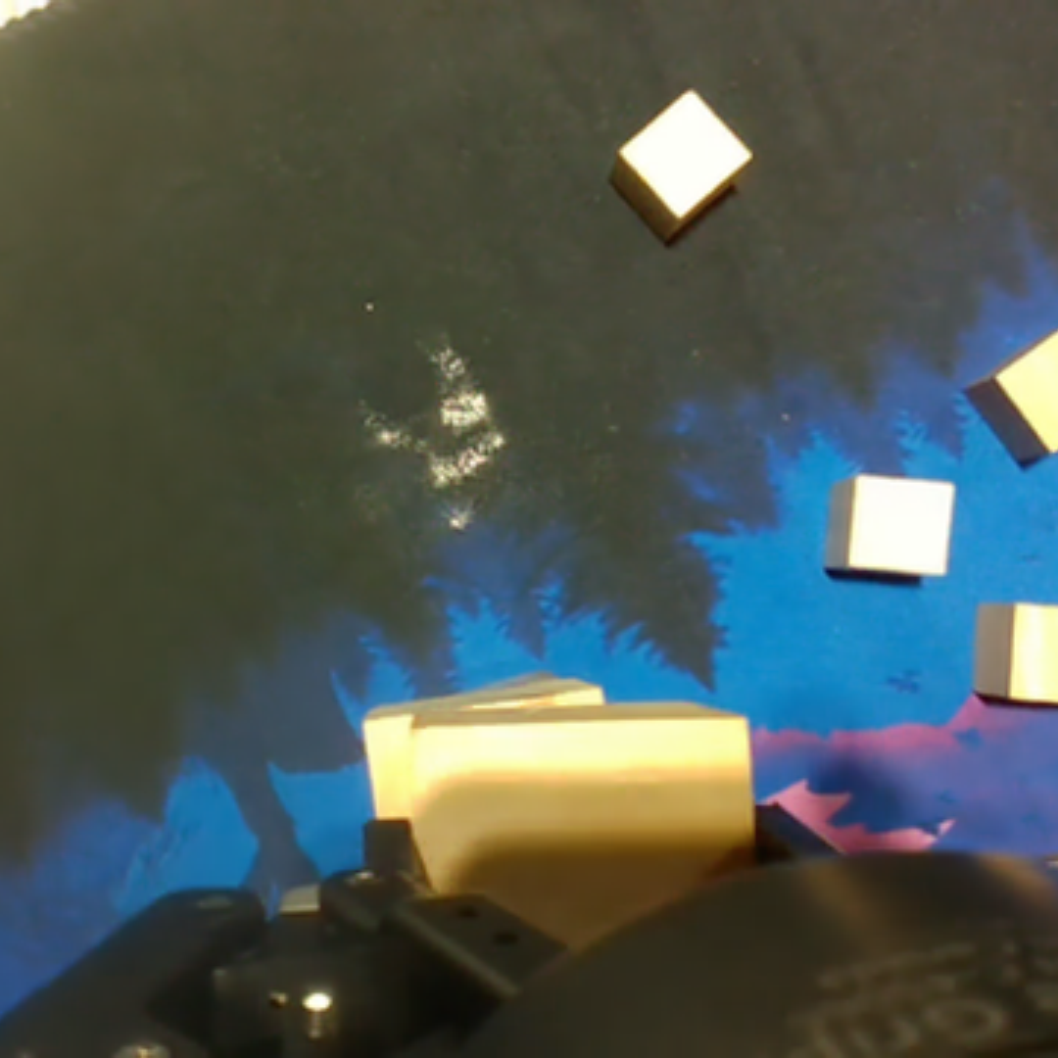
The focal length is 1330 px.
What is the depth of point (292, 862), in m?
0.458
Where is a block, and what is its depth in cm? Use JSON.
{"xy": [1047, 395], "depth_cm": 42.2}
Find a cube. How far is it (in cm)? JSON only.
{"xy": [1041, 648], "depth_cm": 41.8}
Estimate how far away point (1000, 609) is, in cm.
43.1
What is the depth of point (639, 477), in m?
0.458
